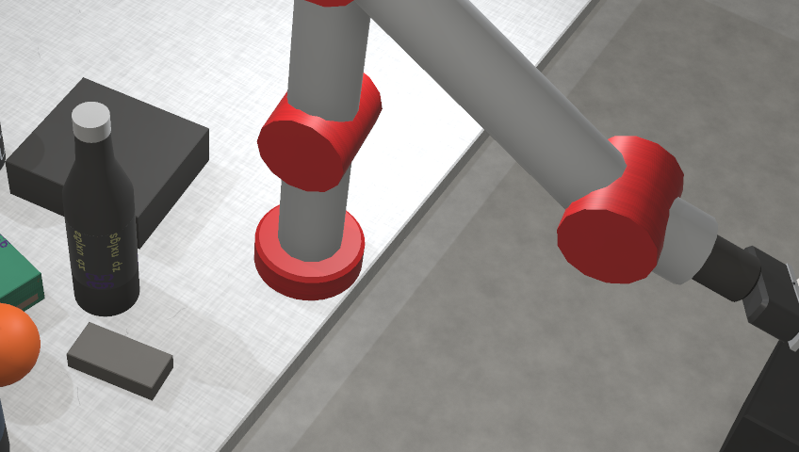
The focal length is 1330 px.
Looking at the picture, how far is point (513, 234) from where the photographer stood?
8.444 feet

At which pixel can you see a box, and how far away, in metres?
(139,148), 1.292 metres

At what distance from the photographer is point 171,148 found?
1.30 metres

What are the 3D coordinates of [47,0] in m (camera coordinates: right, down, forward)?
(-0.395, -0.253, 1.487)

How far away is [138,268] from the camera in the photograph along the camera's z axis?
1210mm

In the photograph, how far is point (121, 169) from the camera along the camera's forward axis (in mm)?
1116

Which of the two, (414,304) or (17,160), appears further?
(414,304)

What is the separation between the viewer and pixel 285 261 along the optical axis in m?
1.24

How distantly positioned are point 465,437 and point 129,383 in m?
1.18

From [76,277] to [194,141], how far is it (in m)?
0.20

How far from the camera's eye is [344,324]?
2.39 metres

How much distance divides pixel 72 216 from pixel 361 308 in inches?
52.11

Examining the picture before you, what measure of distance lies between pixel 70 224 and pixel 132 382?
14.8cm

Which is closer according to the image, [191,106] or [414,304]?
[191,106]

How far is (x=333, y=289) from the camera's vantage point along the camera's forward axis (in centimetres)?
124.5

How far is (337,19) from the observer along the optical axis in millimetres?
1015

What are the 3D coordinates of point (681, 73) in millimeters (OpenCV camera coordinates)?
(625, -337, 2937)

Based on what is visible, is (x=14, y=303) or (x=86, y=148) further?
(x=14, y=303)
